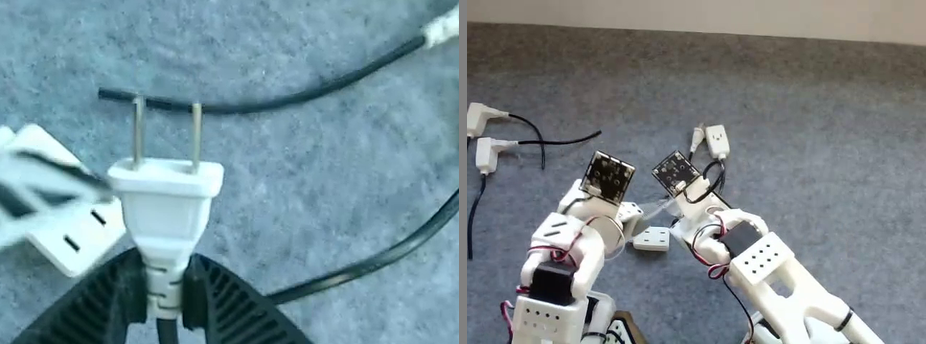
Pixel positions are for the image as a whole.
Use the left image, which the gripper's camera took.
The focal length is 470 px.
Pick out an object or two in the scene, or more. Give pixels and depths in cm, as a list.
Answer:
- two-prong plug [164, 194]: 10.0 cm
- outlet socket [68, 233]: 14.8 cm

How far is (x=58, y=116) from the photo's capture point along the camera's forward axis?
0.171 metres

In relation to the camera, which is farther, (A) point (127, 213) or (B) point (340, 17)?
(B) point (340, 17)

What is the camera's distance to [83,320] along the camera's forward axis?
0.312 feet

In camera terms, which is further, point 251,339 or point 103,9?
point 103,9

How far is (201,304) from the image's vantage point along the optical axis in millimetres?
113

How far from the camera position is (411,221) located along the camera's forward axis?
0.182 m

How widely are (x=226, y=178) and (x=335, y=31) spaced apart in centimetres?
7.3

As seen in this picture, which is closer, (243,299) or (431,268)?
(243,299)

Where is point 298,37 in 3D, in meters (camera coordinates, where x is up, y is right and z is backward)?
(0.052, 0.027, -0.187)

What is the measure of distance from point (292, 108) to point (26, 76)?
100 mm

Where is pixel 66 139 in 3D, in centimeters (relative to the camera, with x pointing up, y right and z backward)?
(1.2, -6.0, -17.0)

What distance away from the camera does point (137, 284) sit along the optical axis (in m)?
0.112

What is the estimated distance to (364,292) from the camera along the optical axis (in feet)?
0.578

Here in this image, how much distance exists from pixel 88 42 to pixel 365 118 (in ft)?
0.359

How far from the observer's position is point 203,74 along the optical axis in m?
0.180

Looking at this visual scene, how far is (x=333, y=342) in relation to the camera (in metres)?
0.172

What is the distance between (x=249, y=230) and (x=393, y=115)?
72mm
